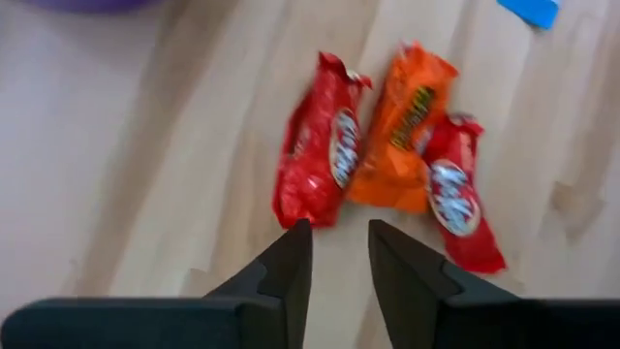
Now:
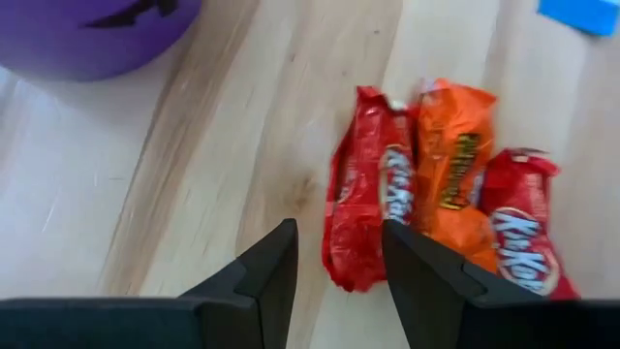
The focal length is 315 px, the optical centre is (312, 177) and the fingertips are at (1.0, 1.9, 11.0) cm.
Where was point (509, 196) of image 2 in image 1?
[445, 150]
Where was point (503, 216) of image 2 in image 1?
[440, 168]
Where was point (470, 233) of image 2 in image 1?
[410, 170]
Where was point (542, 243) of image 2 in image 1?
[468, 192]
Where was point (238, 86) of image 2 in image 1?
[234, 36]
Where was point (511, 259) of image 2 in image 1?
[443, 203]
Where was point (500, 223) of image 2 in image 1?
[437, 174]
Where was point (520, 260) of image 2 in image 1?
[450, 204]
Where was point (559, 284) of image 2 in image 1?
[479, 226]
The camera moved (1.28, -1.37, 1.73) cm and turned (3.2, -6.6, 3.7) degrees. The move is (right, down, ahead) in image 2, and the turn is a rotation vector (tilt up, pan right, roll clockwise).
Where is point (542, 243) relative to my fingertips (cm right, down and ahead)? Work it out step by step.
In image 1: (468, 192)
Lens distortion: small
Corrected for the turn = (468, 192) rotated by (-3.2, 6.6, -3.7) degrees = (518, 199)
Disparity in y = 199 - 243 = -44 px
Pixels from centre = 199 - 177 = 22 px
Depth = (focal length * move down - pixels from centre * move ahead) / disparity = (315 * (-1.37) - 22 * 1.73) / (-44) = (-431.55 - 38.06) / (-44) = -469.61 / (-44) = 10.7 cm
Right of the camera = (x - centre x) * depth / focal length = (542 - 312) * 10.7 / 315 = 7.8 cm
Down from the camera = (y - centre y) * depth / focal length = (243 - 177) * 10.7 / 315 = 2.2 cm
Offset = (right, down, depth) - fingertips = (7.8, 2.2, 10.7) - (1.0, 1.9, 11.0) = (6.8, 0.3, -0.3) cm
Is that point where the fingertips would close? no
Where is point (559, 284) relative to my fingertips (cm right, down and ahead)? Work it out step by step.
In image 1: (479, 226)
Lens distortion: small
Corrected for the turn = (479, 226) rotated by (-3.2, 6.6, -3.7) degrees = (534, 235)
Disparity in y = 235 - 284 = -49 px
Pixels from centre = 235 - 177 = 58 px
Depth = (focal length * move down - pixels from centre * move ahead) / disparity = (315 * (-1.37) - 58 * 1.73) / (-49) = (-431.55 - 100.34) / (-49) = -531.89 / (-49) = 10.9 cm
Right of the camera ≈ 8.7 cm
Down from the camera ≈ 3.8 cm
Offset = (right, down, depth) - fingertips = (8.7, 3.8, 10.9) - (1.0, 1.9, 11.0) = (7.7, 1.9, -0.1) cm
Is that point where the fingertips would close? no
